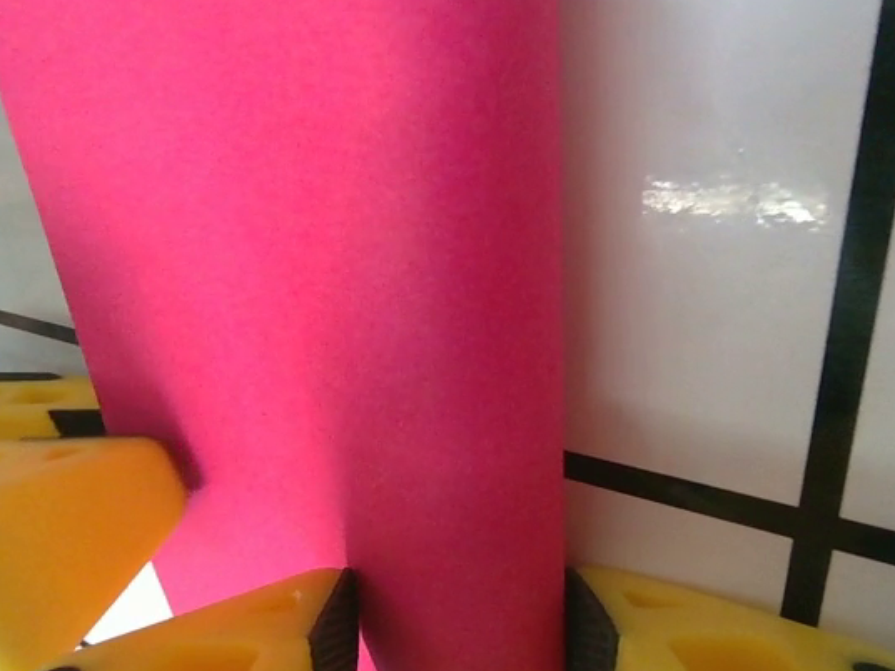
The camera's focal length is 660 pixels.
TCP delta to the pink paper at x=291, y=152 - Left: 0.02 m, up: 0.06 m, forward: 0.01 m
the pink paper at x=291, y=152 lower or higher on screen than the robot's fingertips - Higher
